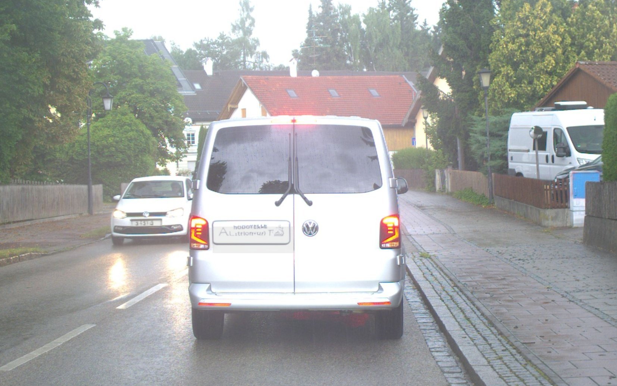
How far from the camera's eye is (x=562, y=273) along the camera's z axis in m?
16.8

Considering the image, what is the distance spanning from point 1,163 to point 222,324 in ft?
82.7

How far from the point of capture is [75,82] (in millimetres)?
34965

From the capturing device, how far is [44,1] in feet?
99.2

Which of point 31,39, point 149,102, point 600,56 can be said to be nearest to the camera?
point 31,39

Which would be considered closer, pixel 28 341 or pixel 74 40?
pixel 28 341

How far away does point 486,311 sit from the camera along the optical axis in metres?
12.6

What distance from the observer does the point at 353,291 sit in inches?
409

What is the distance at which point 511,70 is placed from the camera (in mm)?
42526

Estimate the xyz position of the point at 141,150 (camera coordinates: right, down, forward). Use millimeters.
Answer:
(-7828, -1994, 59892)

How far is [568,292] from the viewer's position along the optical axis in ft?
46.4

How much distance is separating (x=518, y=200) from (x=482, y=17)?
38.9 feet

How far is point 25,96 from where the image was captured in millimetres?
29907

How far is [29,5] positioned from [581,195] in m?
13.6

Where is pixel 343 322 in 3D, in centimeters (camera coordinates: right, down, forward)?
(28, 103, 1032)

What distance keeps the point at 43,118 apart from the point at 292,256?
86.4 feet

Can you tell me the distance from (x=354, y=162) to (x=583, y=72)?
28314 mm

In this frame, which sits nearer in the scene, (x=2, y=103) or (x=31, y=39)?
(x=2, y=103)

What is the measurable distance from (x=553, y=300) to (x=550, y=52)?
2944 cm

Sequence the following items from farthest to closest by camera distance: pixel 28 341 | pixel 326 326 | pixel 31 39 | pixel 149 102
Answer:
pixel 149 102 > pixel 31 39 > pixel 28 341 > pixel 326 326

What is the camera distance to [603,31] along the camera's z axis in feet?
138

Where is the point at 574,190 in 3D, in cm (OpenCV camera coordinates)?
(585, -5, 2820)

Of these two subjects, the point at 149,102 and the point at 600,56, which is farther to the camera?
the point at 149,102
